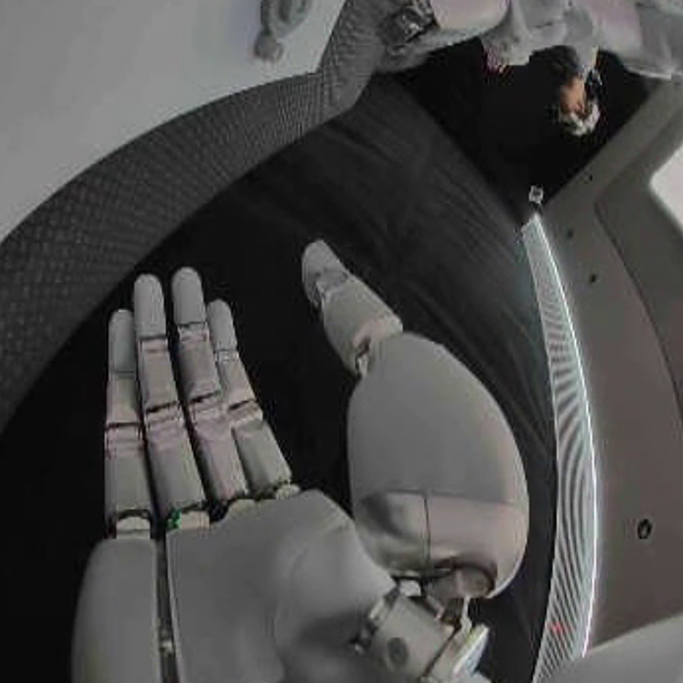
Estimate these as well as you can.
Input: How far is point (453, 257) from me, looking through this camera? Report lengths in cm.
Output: It's roughly 56.9cm from the lens.
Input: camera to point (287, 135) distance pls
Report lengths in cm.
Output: 36.0cm.
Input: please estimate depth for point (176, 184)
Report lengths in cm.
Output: The depth is 19.2cm.
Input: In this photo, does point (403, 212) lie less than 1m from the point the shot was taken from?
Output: Yes.
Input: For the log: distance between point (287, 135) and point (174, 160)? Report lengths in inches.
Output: It comes to 9.5in.
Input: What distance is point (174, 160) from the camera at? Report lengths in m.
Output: About 0.171m from the camera.
